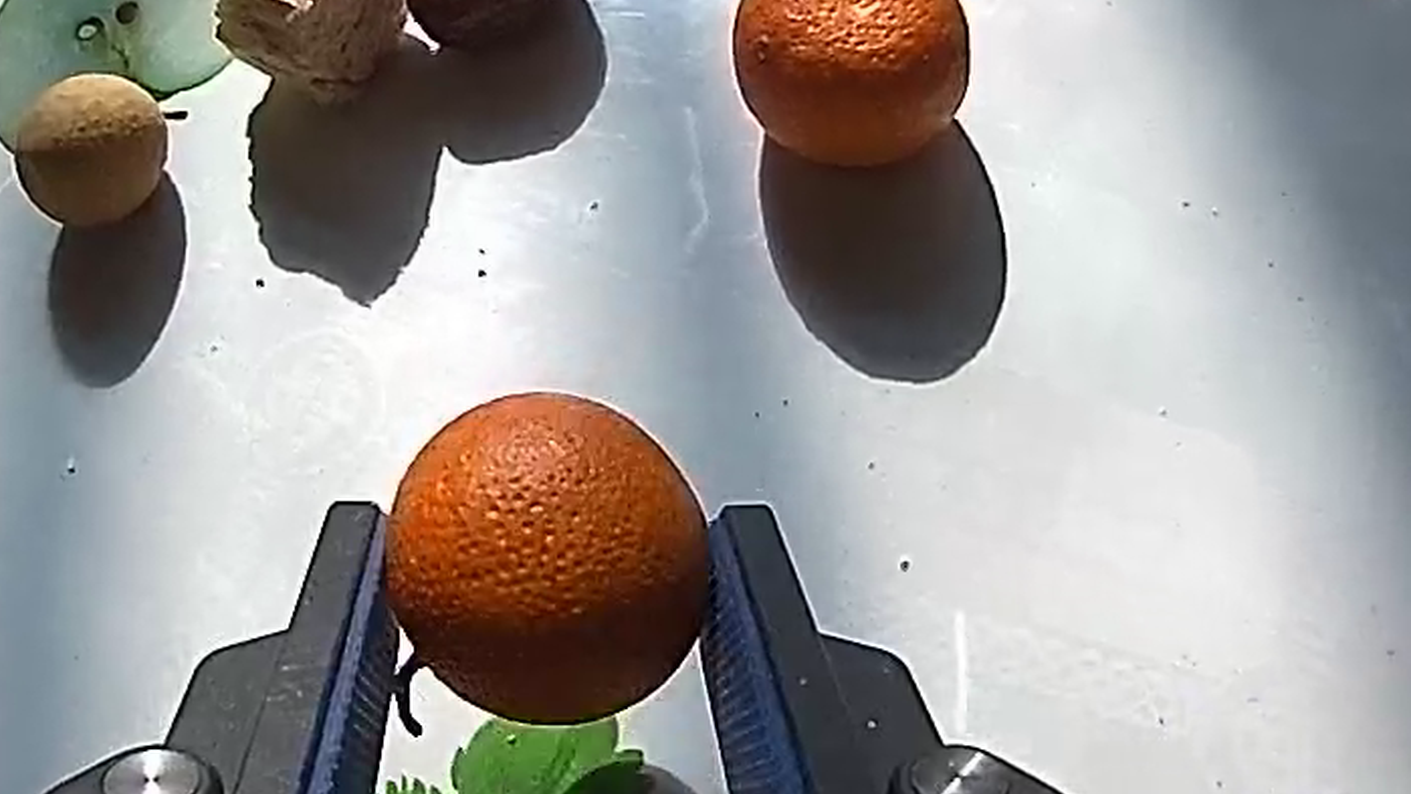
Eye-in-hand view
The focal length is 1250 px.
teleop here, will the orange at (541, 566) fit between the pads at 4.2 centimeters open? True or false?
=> true
